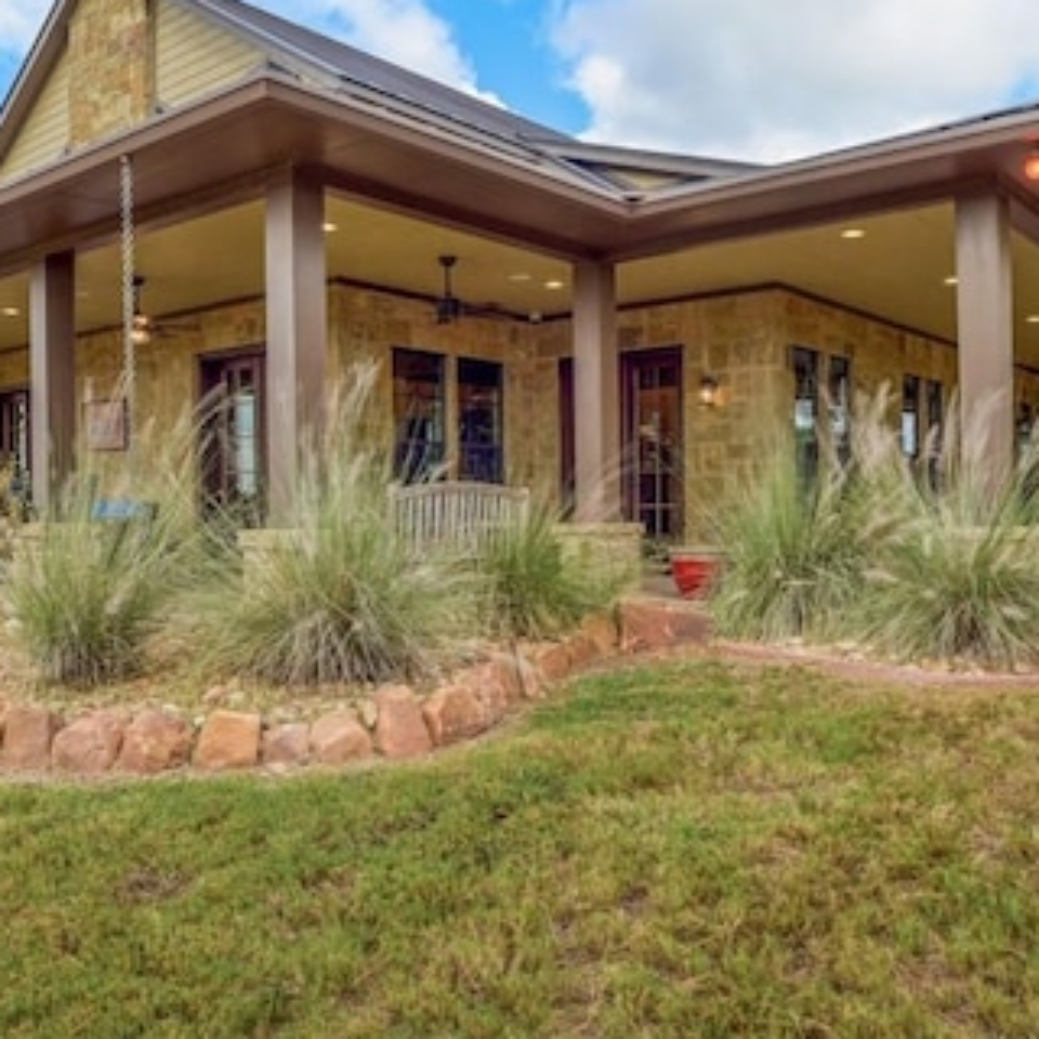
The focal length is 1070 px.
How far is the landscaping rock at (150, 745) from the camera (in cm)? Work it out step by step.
Edge pixels: (121, 742), (194, 742)
True span ≈ 24.0 cm
Span in pixels = 194 − 121 = 73 px
Depth = focal length × true span / span in pixels = 1070 × 24.0 / 73 = 351.8 cm
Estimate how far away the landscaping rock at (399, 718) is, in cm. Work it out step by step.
Edge pixels: (402, 686), (402, 758)
True span ≈ 24.4 cm
Span in pixels = 758 − 686 = 72 px
Depth = focal length × true span / span in pixels = 1070 × 24.4 / 72 = 362.6 cm
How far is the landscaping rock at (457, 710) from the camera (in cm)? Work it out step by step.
Edge pixels: (430, 726), (488, 708)
True span ≈ 21.3 cm
Span in pixels = √((488 − 430)² + (726 − 708)²) = 61 px
Depth = focal length × true span / span in pixels = 1070 × 21.3 / 61 = 373.6 cm
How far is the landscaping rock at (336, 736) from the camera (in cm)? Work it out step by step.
Edge pixels: (307, 736), (370, 736)
True span ≈ 21.1 cm
Span in pixels = 370 − 307 = 63 px
Depth = focal length × true span / span in pixels = 1070 × 21.1 / 63 = 358.4 cm
